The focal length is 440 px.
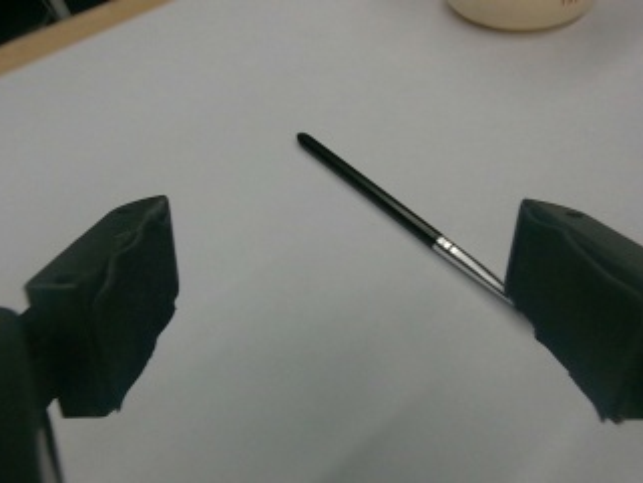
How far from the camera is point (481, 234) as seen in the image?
20.1 centimetres

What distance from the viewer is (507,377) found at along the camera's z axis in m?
0.162

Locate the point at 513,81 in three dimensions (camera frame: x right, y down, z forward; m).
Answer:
(0.116, -0.097, 0.266)

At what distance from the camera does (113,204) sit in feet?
0.761

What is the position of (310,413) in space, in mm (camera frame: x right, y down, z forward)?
(-4, 63, 160)

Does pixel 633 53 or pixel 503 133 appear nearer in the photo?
pixel 503 133

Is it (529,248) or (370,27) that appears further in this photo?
(370,27)

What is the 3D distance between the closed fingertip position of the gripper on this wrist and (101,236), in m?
0.058

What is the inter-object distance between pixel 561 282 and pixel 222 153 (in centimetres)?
20.2

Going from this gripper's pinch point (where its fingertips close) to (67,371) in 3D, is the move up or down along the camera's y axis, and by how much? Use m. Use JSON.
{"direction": "down", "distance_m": 0.020}

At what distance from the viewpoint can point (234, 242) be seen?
0.210 meters

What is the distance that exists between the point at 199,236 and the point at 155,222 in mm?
125

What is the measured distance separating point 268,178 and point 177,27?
197 millimetres

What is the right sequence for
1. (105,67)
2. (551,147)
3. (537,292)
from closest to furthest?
(537,292) < (551,147) < (105,67)

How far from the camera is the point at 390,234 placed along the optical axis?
0.673 ft

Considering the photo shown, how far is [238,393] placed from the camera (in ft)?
0.545

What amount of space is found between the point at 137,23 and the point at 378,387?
0.349 metres

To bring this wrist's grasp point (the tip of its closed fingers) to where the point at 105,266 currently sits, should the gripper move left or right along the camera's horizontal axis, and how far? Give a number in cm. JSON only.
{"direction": "left", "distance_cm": 4.4}

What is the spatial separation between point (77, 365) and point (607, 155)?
9.80 inches

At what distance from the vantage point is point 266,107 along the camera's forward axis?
271mm

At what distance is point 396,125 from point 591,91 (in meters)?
0.115

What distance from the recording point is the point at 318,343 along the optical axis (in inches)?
6.92

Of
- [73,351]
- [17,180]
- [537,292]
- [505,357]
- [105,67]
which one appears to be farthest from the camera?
[105,67]

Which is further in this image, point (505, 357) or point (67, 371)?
point (505, 357)

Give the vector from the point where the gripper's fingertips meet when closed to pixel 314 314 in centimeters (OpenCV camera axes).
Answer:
(-1.0, 2.9, 7.2)

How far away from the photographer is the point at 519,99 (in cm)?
25.5

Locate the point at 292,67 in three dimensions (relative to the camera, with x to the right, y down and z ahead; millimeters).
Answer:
(-20, -118, 295)
